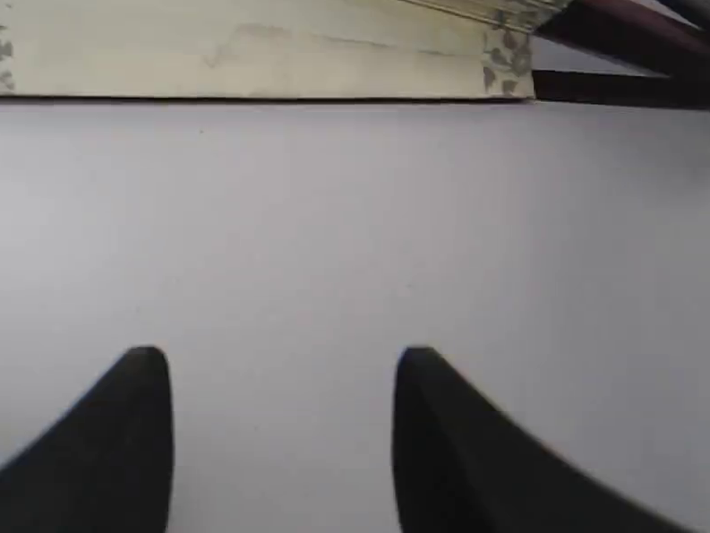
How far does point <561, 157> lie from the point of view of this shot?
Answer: The camera is 0.289 metres from point <561, 157>.
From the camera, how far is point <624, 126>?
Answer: 0.304 metres, roughly.
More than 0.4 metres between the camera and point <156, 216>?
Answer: no
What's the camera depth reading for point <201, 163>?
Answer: 0.223 metres.
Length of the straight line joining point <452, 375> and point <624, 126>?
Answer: They're about 0.222 metres apart.
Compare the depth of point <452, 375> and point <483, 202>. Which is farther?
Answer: Probably point <483, 202>.
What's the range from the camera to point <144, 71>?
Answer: Depth: 0.210 metres.
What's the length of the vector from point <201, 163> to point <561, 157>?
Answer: Around 0.133 metres, point to point.
